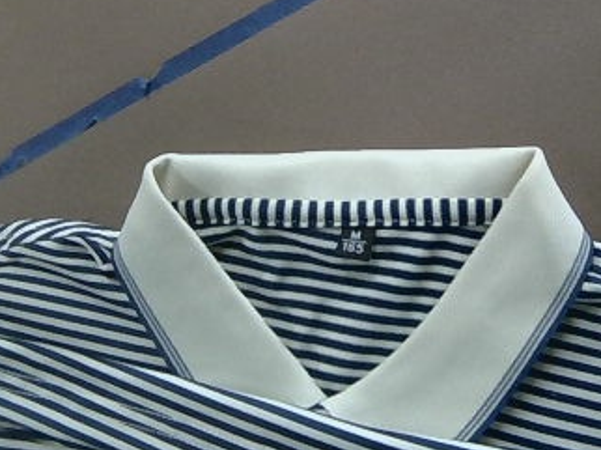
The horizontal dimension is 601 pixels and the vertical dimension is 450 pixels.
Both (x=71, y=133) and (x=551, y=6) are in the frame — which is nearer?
(x=551, y=6)

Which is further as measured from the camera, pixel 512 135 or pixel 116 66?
pixel 116 66

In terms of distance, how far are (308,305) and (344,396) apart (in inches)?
1.47

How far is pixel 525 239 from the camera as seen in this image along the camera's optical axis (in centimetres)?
31.7

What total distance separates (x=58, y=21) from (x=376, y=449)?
23.5 centimetres

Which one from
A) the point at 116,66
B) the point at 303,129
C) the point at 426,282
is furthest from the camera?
the point at 116,66

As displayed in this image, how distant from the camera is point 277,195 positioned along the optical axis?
1.138 ft

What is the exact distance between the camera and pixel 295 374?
0.34 m

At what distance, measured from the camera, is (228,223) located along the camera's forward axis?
35.2 cm

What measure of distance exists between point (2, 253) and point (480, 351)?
0.20m

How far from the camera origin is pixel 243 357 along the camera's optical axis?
0.34 m

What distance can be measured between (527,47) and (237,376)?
172 millimetres

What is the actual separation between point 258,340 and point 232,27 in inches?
5.29

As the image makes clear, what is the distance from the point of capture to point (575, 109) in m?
0.33

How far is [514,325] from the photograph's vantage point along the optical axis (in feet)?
1.04

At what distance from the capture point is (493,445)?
0.32 m

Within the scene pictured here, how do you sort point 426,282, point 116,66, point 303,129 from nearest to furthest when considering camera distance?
point 426,282, point 303,129, point 116,66

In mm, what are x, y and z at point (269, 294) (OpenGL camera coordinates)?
(-12, -27, -350)

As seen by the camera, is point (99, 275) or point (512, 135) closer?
point (512, 135)

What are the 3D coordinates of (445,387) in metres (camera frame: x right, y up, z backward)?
(0.054, -0.060, -0.325)

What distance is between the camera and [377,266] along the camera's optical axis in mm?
337

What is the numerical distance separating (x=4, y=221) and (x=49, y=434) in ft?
0.31

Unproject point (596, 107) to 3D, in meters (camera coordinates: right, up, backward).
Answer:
(0.115, 0.045, -0.325)
